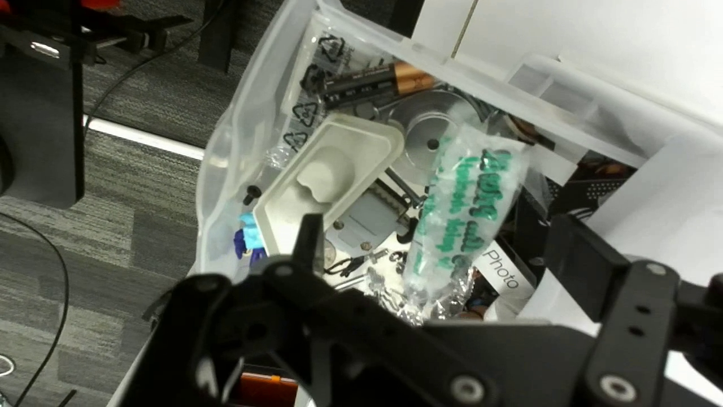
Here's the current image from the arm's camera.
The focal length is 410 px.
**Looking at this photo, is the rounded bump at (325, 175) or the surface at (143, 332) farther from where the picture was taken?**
Depth comparison of the rounded bump at (325, 175) and the surface at (143, 332): the farther is the surface at (143, 332).

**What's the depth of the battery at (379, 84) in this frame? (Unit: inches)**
As far as I can tell, the battery at (379, 84) is 6.8 inches from the camera.

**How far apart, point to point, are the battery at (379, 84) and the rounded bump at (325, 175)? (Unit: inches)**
The straight-line distance between the battery at (379, 84) and the rounded bump at (325, 175) is 2.1 inches.

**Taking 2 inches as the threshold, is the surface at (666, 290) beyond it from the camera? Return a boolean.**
true

